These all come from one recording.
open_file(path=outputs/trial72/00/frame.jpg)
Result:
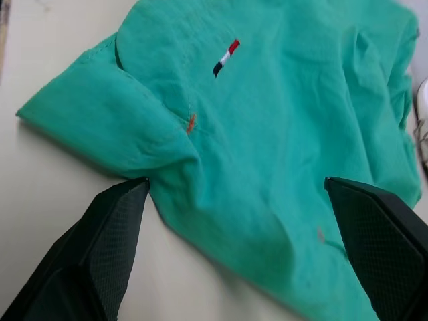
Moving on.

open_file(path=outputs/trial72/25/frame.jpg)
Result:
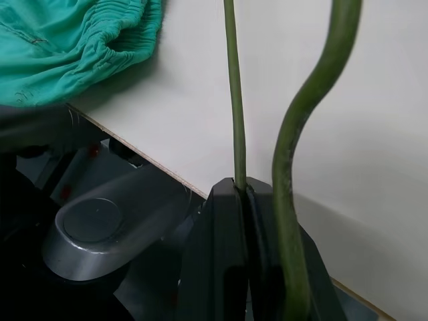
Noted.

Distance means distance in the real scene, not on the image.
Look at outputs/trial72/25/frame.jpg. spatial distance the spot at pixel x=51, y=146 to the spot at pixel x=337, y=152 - 405 mm
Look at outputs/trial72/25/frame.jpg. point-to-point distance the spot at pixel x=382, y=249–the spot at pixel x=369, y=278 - 12 mm
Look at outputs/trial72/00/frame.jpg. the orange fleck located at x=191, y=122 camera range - 103 mm
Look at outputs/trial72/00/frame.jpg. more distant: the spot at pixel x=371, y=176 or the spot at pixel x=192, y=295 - The spot at pixel x=371, y=176
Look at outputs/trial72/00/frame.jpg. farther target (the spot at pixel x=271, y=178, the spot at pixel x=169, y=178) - The spot at pixel x=271, y=178
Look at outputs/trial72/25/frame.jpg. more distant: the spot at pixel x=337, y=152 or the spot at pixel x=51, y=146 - The spot at pixel x=51, y=146
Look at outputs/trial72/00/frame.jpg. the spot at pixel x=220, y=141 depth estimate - 110 mm
